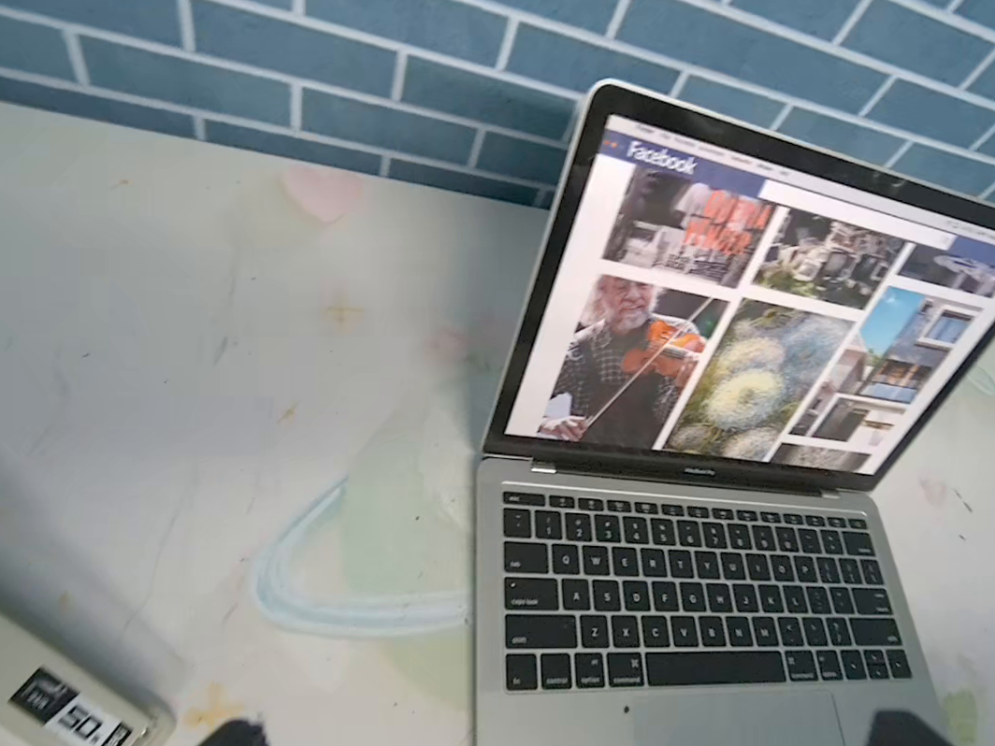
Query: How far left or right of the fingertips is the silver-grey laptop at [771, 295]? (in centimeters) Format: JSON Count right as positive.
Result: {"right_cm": 11.0}
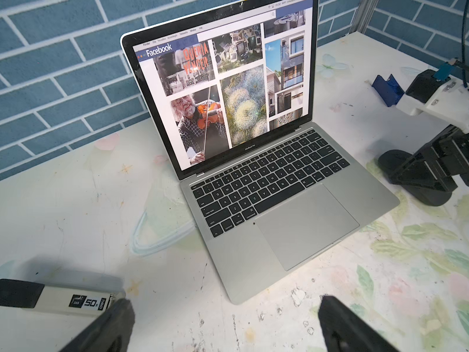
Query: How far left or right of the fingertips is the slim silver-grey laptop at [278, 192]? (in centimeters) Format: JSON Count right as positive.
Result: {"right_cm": 9.0}
